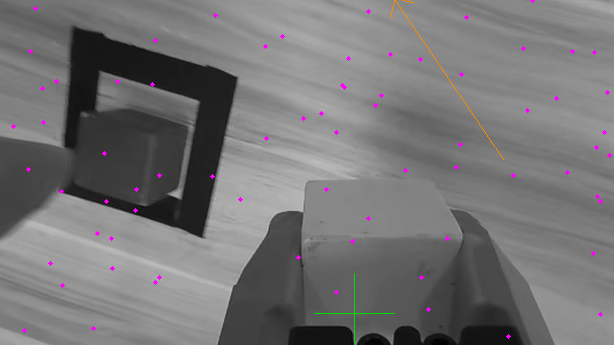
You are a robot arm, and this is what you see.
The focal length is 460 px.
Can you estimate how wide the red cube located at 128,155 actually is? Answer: About 2.2 inches.
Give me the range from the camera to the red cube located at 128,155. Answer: About 9.3 inches.
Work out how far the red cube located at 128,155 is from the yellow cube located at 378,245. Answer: About 6.7 inches.
